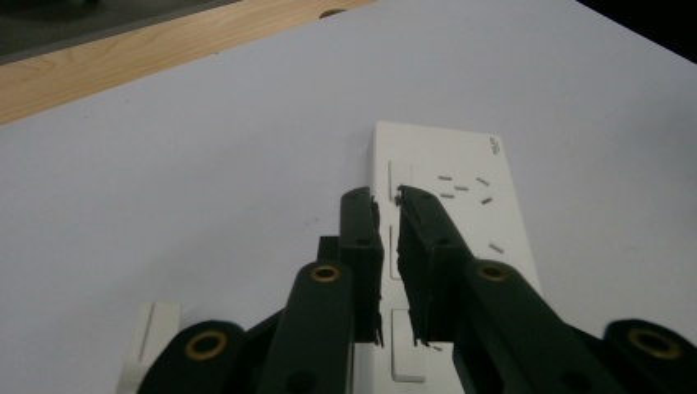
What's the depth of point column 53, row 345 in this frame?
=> 16.0cm
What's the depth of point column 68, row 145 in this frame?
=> 22.2cm
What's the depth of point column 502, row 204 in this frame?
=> 20.4cm
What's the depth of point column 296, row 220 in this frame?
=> 21.0cm
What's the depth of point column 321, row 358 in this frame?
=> 5.0cm
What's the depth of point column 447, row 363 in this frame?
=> 15.1cm
